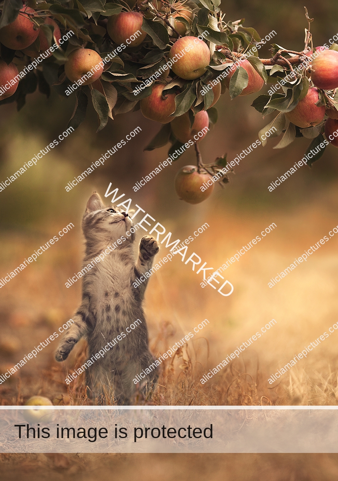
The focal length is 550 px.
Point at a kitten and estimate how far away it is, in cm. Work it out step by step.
Location: (113, 305)
Opposite edges: (96, 192), (117, 403)
Size in pixels = √((117 - 96)² + (403 - 192)²) = 212 px
Physical size ≈ 36.2 cm
Depth = focal length · physical size / size in pixels = 550 · 36.2 / 212 = 93.9 cm
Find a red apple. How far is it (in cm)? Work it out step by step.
Location: (189, 57)
Opposite edges: (187, 79), (191, 36)
Size in pixels = √((191 - 187)² + (79 - 36)²) = 43 px
Physical size ≈ 6.4 cm
Depth = focal length · physical size / size in pixels = 550 · 6.4 / 43 = 81.9 cm
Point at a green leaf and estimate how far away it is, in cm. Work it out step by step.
Location: (100, 108)
Opposite edges: (95, 88), (104, 126)
Size in pixels = √((104 - 95)² + (126 - 88)²) = 39 px
Physical size ≈ 5.7 cm
Depth = focal length · physical size / size in pixels = 550 · 5.7 / 39 = 80.4 cm
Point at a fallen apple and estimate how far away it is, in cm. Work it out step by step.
Location: (38, 410)
Opposite edges: (23, 410), (53, 409)
Size in pixels = √((53 - 23)² + (410 - 409)²) = 30 px
Physical size ≈ 5.1 cm
Depth = focal length · physical size / size in pixels = 550 · 5.1 / 30 = 93.5 cm
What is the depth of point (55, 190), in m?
1.01
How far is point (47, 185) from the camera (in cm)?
101.4
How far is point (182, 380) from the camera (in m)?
0.97
